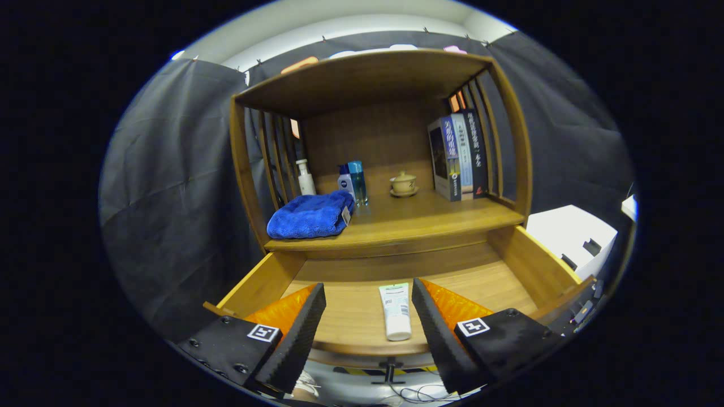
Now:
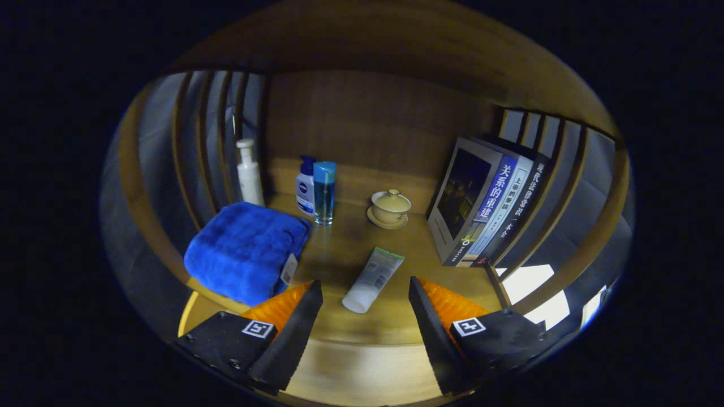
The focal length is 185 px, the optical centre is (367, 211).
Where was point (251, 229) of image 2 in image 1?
[316, 201]
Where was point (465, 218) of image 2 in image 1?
[445, 162]
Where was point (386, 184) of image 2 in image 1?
[397, 172]
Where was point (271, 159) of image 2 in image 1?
[317, 177]
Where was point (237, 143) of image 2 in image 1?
[296, 161]
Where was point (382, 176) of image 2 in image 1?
[393, 168]
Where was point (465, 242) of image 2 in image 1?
[453, 175]
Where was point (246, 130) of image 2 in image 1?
[298, 155]
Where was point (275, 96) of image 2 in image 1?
[308, 135]
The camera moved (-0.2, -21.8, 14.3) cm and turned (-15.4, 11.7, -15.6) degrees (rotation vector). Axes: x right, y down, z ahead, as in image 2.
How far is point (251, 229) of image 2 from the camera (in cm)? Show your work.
Same point in image 1: (316, 201)
Lens distortion: too large to triangulate
Depth ≈ 24.5 cm
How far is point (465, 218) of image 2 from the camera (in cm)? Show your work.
Same point in image 1: (445, 162)
Lens distortion: too large to triangulate
Depth ≈ 27.8 cm
